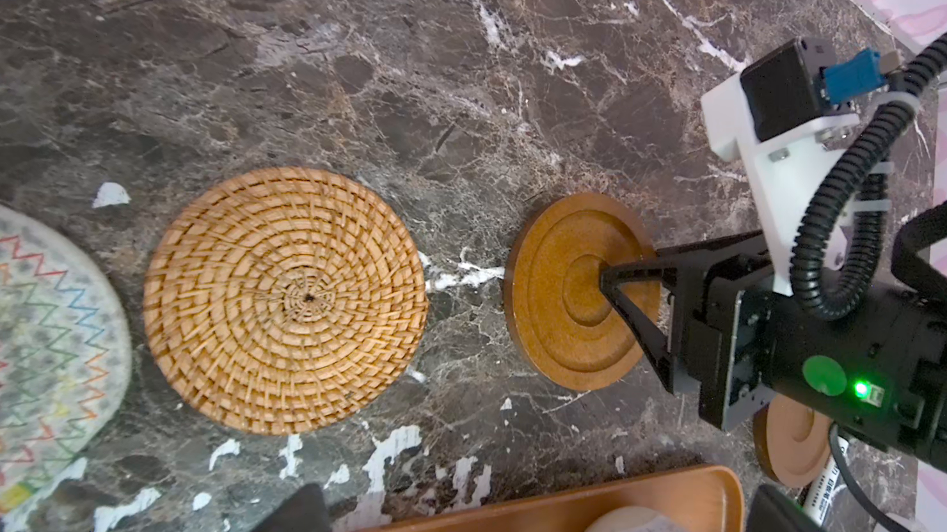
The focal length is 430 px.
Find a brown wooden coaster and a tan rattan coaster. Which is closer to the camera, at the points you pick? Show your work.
Brown wooden coaster: pixel (572, 337), depth ≈ 25.1 cm
Tan rattan coaster: pixel (283, 282), depth ≈ 18.1 cm
Comparison: 18.1 < 25.1
Answer: tan rattan coaster
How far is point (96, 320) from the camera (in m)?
0.15
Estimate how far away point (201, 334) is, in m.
0.17
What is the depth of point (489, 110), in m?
0.23
